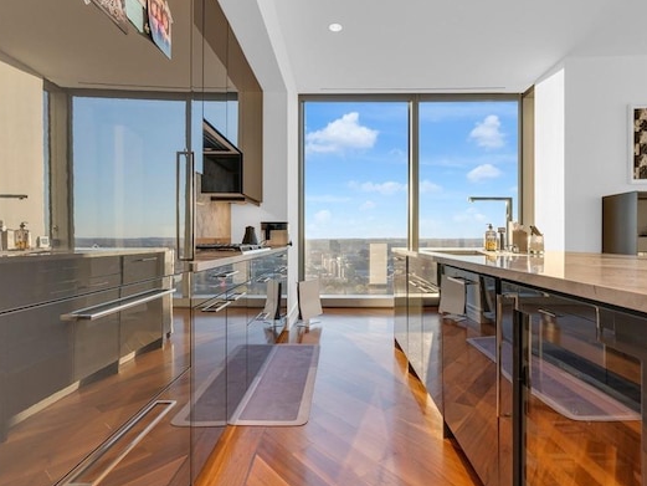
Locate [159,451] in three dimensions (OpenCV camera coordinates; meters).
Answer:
(-0.48, 0.62, 1.17)

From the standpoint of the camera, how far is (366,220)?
5247 mm

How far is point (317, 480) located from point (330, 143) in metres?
4.37

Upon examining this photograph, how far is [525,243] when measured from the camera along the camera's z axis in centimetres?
240

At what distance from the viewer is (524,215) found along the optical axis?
5.18m

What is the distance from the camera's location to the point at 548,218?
175 inches

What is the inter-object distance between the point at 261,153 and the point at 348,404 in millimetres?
2845

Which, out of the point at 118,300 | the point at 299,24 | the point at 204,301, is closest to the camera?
the point at 118,300

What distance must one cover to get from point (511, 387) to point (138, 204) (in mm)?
1197

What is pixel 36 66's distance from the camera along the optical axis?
757mm

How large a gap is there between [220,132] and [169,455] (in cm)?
195

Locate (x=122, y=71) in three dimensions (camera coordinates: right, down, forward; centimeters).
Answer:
(-52, -45, 103)

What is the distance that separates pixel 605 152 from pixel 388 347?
330 cm

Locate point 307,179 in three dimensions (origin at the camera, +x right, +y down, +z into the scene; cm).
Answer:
(-21, -87, 528)

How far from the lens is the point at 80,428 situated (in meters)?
0.87

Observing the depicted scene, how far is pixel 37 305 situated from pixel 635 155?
5.26 m

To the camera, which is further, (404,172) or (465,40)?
(404,172)

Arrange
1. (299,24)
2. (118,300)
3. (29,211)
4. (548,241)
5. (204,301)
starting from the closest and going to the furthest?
(29,211), (118,300), (204,301), (299,24), (548,241)

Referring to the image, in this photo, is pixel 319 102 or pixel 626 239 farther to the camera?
pixel 319 102

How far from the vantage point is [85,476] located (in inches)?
34.1

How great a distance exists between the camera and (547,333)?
929 millimetres

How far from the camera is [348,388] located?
2.45 m
